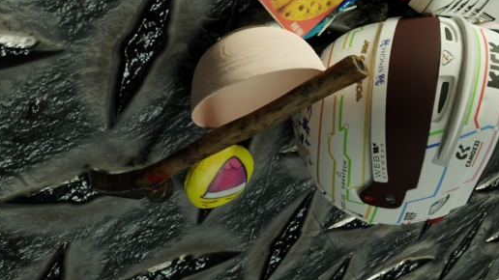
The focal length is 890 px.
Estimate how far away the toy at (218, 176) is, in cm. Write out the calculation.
Edge pixels: (186, 195), (253, 162)
Actual span parallel to the image plane ≈ 9.3 cm
Apparent span = sqrt((253 - 186)^2 + (195 - 162)^2) = 75 px
Distance from the camera = focal length * actual span / apparent span = 890 * 9.3 / 75 = 110.4 cm
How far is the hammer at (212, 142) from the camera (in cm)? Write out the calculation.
Edge pixels: (98, 193), (368, 71)
Actual span parallel to the image plane ≈ 31.5 cm
Apparent span = sqrt((368 - 98)^2 + (193 - 71)^2) = 296 px
Distance from the camera = focal length * actual span / apparent span = 890 * 31.5 / 296 = 94.7 cm
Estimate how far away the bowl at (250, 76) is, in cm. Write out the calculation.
Edge pixels: (192, 120), (315, 51)
Actual span parallel to the image plane ≈ 15.2 cm
Apparent span = sqrt((315 - 192)^2 + (120 - 51)^2) = 141 px
Distance from the camera = focal length * actual span / apparent span = 890 * 15.2 / 141 = 95.9 cm
